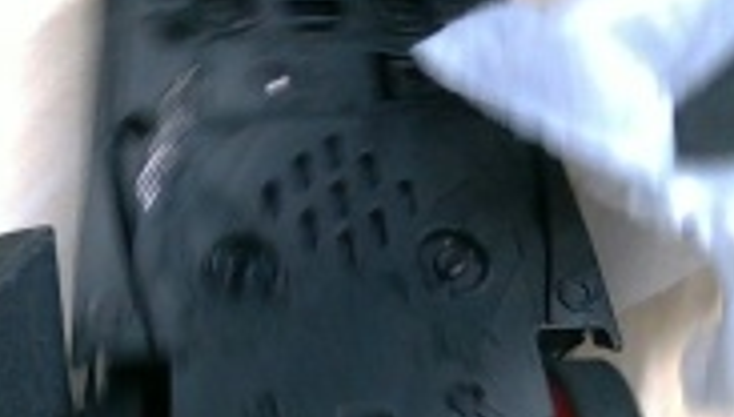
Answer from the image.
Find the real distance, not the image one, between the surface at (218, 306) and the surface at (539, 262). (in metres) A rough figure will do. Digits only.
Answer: 0.04
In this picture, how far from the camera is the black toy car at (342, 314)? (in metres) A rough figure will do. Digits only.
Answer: 0.09
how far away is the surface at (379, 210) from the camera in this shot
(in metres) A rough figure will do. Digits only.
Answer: 0.10
